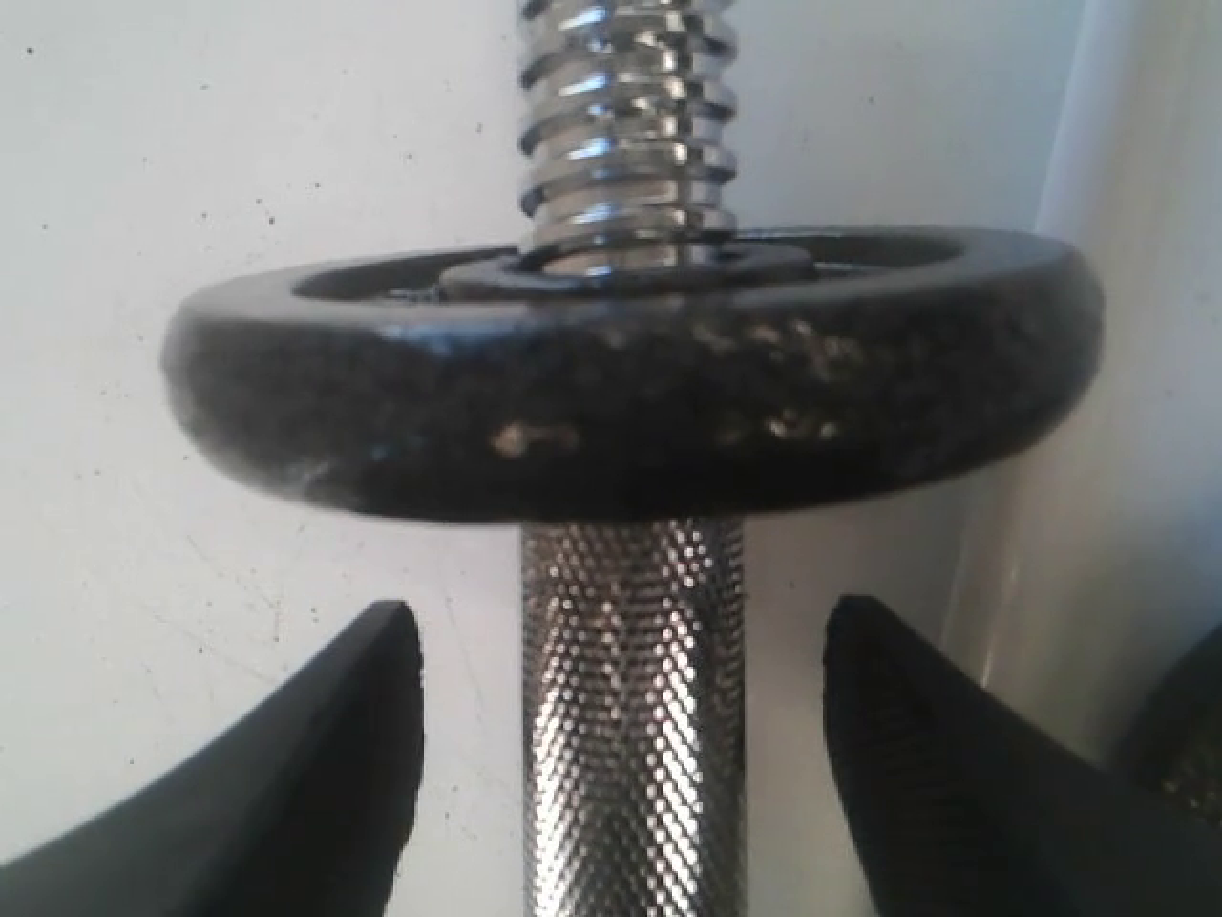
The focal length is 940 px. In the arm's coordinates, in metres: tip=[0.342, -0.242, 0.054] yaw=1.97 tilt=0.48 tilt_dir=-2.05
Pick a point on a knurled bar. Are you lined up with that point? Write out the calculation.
Knurled bar: at (631, 709)
Going straight down, the gripper lands at: (621, 666)
Offset right in the picture: about 0.009 m
Offset up in the picture: about 0.003 m
Picture right, in the arm's axes = (cos(yaw), sin(yaw)) = (cos(1.97), sin(1.97)) = (-0.389, 0.921)
Picture up, in the arm's axes = (-sin(yaw), cos(yaw)) = (-0.921, -0.389)
Move = offset right * picture right + offset up * picture up = 0.009 * (-0.389, 0.921) + 0.003 * (-0.921, -0.389) = (-0.006, 0.007) m
Target = tip + move = (0.342, -0.242) + (-0.006, 0.007) = (0.336, -0.235) m
Distance to move = sqrt((-0.006)^2 + 0.007^2) = 0.009 m
Lined up (within 0.02 m)? 0.009 < 0.02, so yes
